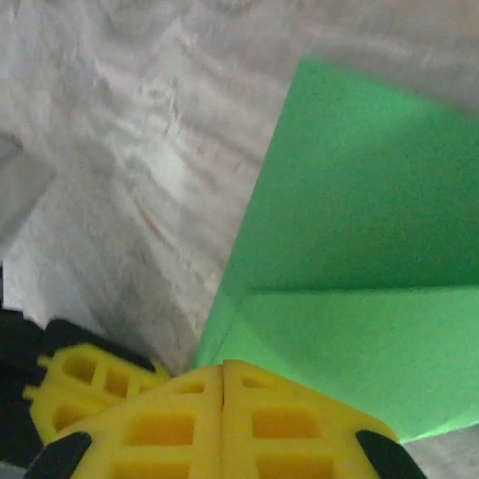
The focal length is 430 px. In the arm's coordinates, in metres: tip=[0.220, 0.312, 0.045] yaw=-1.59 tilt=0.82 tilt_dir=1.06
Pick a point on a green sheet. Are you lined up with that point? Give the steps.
Green sheet: at (388, 189)
Going straight down, the gripper lands at: (295, 347)
Error right in the picture ≈ 0.024 m
Error up in the picture ≈ 0.041 m
Picture right, in the arm's axes = (cos(yaw), sin(yaw)) = (cos(-1.59), sin(-1.59)) = (-0.019, -1.000)
Picture up, in the arm's axes = (-sin(yaw), cos(yaw)) = (1.000, -0.019)
Move = error right * picture right + error up * picture up = 0.024 * (-0.019, -1.000) + 0.041 * (1.000, -0.019) = (0.041, -0.025) m
New position = tip + move = (0.220, 0.312) + (0.041, -0.025) = (0.261, 0.287) m
Distance to move = sqrt(0.041^2 + (-0.025)^2) = 0.048 m
Lined up (within 0.02 m)? 0.048 >= 0.02, so no
